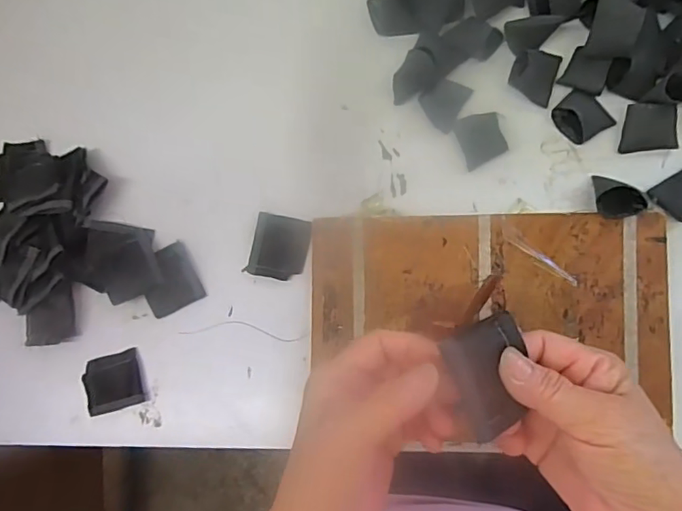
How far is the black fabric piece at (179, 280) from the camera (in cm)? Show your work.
Edge pixels: (156, 252), (182, 308)
Actual size ≈ 5.4 cm
Size in the image = √((182 − 156)² + (308 − 252)²) = 62 px
Focal length ≈ 520 px
Distance from the camera = focal length × actual size / size in the image = 520 × 5.4 / 62 = 45.3 cm
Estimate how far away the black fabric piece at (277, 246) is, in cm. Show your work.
Edge pixels: (286, 216), (272, 278)
Actual size ≈ 5.4 cm
Size in the image = √((286 − 272)² + (278 − 216)²) = 64 px
Distance from the camera = focal length × actual size / size in the image = 520 × 5.4 / 64 = 43.9 cm
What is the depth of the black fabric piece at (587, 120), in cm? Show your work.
Edge pixels: (563, 98), (595, 135)
Actual size ≈ 3.9 cm
Size in the image = √((595 − 563)² + (135 − 98)²) = 49 px
Distance from the camera = focal length × actual size / size in the image = 520 × 3.9 / 49 = 41.4 cm
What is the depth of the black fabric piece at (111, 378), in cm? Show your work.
Edge pixels: (84, 390), (143, 374)
Actual size ≈ 5.3 cm
Size in the image = √((143 − 84)² + (390 − 374)²) = 61 px
Distance from the camera = focal length × actual size / size in the image = 520 × 5.3 / 61 = 45.2 cm
